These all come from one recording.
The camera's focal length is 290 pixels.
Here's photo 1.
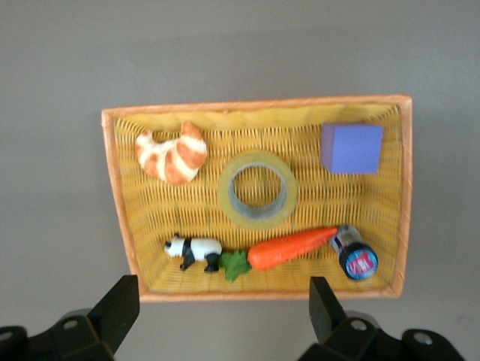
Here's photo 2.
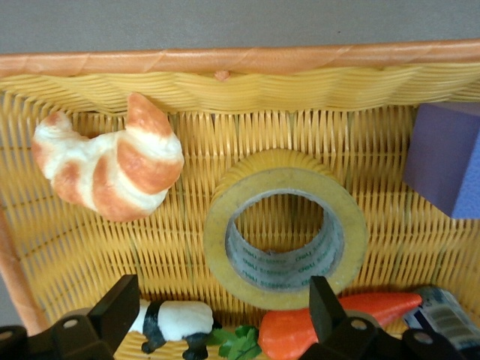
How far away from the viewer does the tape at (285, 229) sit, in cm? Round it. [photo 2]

25

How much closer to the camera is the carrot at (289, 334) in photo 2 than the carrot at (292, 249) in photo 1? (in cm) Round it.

19

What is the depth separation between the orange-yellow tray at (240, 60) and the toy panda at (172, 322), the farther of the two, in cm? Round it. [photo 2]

10

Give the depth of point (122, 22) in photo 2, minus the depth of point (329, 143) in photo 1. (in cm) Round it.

-18

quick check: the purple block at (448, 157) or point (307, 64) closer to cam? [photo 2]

point (307, 64)

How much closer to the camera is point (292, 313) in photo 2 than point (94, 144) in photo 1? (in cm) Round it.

19

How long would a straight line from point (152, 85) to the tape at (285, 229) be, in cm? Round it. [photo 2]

15

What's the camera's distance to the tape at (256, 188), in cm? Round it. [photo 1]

45

